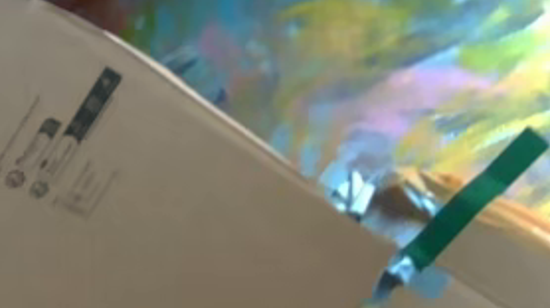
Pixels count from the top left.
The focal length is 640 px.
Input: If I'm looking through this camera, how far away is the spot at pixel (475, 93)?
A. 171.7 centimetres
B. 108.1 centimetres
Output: B.
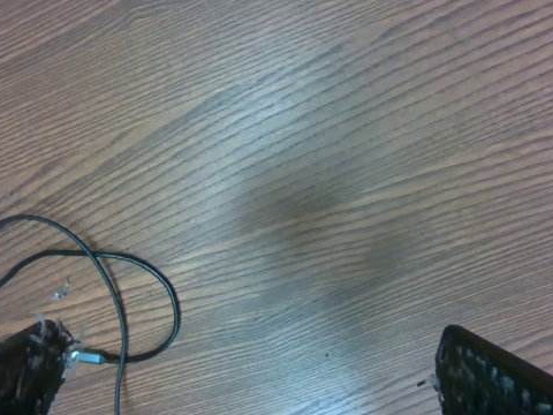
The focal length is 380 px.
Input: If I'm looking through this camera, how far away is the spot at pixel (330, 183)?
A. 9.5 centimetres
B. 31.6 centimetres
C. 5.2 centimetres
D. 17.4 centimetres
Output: B.
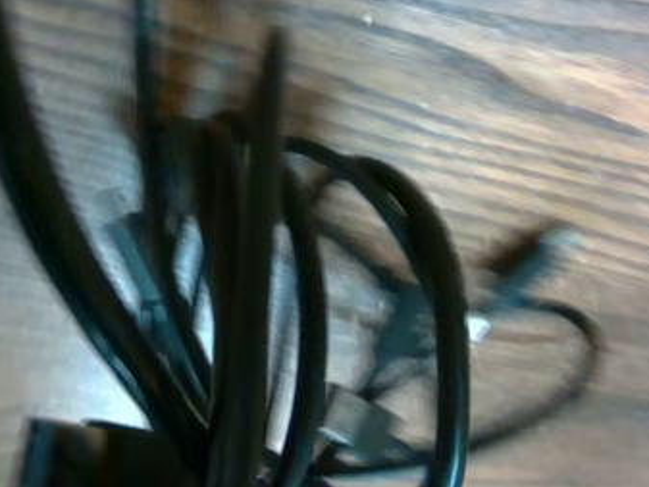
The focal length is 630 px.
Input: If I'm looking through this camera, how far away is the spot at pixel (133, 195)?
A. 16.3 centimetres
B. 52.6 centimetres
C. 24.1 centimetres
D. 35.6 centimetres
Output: A.
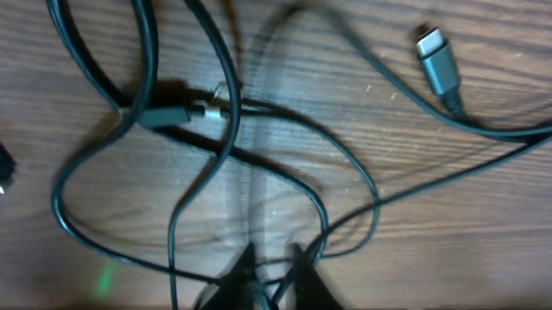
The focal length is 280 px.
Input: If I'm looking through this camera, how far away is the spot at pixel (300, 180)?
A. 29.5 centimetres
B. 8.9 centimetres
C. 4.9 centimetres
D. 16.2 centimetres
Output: D.
